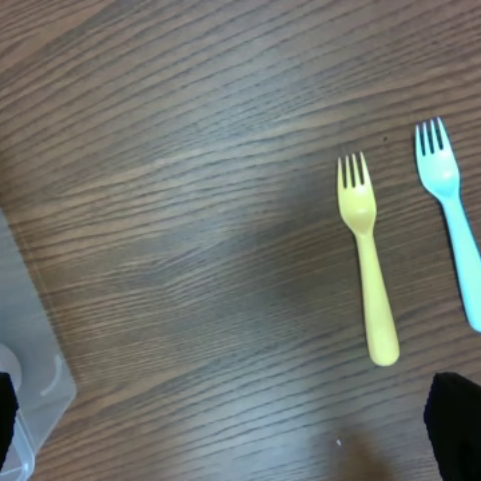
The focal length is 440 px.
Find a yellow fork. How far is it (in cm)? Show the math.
Position in the image: (356, 194)
Opposite edges: (347, 156), (389, 363)
Size in pixels = √((389 − 347)² + (363 − 156)²) = 211 px
True size ≈ 15.7 cm
Distance from the camera = focal length × true size / size in pixels = 440 × 15.7 / 211 = 32.7 cm
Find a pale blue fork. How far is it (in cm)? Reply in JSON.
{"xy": [436, 158], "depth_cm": 29.7}
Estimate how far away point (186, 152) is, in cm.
32.6
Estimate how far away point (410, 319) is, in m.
0.324
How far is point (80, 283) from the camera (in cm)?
35.2
